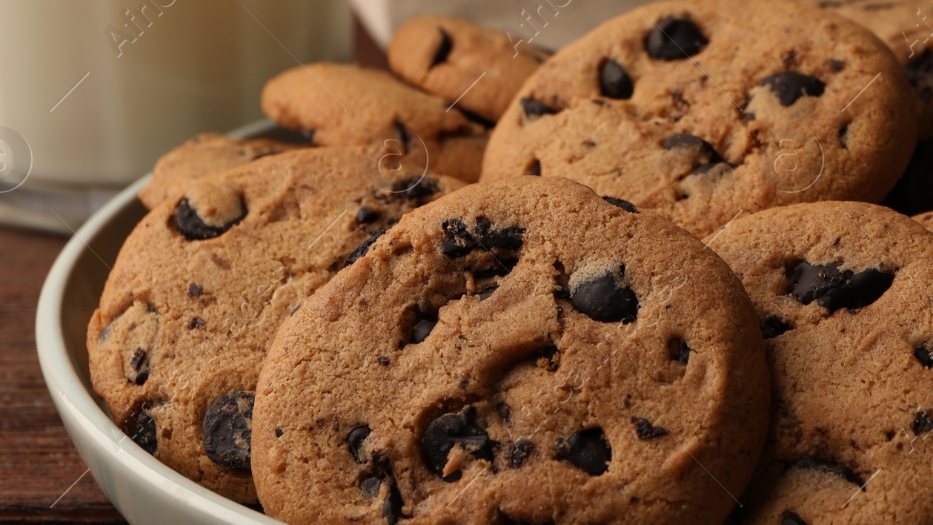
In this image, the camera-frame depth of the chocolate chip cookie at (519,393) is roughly 33 cm.
